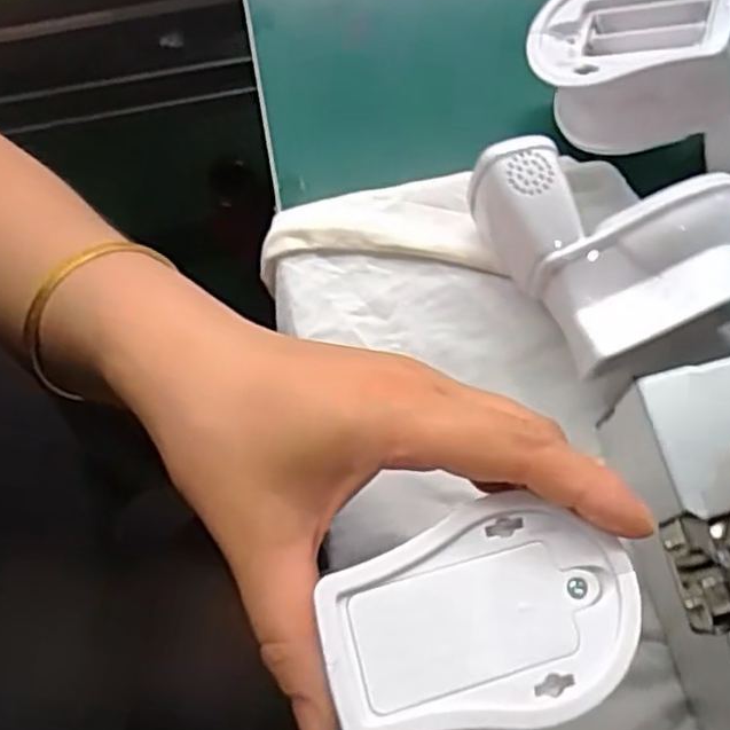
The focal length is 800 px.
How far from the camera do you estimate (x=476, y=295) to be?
1.200 feet

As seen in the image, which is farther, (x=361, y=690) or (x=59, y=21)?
(x=59, y=21)

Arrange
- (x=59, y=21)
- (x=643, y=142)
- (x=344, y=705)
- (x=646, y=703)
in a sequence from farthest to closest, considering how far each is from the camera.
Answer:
(x=59, y=21) > (x=643, y=142) > (x=646, y=703) > (x=344, y=705)

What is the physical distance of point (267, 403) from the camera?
23.4 cm

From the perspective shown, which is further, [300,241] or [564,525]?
[300,241]

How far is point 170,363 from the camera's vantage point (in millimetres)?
250

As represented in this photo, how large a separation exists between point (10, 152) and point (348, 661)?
26.1 cm

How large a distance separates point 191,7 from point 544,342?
0.28 metres

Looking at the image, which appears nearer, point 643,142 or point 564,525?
point 564,525

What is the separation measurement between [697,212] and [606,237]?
0.118 feet

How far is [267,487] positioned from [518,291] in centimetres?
17.4

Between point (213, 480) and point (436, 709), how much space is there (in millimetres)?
88

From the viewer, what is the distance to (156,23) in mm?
475

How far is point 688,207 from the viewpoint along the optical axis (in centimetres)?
29.7

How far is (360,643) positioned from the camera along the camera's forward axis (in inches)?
8.76

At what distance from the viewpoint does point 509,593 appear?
22.8cm

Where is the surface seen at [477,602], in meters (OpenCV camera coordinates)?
(0.033, 0.067, 0.228)

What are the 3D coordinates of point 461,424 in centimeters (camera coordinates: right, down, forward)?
(2.8, 1.7, 22.6)

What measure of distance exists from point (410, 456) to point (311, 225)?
0.581 ft

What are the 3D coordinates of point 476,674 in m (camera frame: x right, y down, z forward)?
(0.031, 0.084, 0.220)

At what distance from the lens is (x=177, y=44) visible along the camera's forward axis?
1.603 feet

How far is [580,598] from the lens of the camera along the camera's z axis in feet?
0.75

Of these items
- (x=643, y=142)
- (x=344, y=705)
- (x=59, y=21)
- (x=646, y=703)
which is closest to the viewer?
(x=344, y=705)
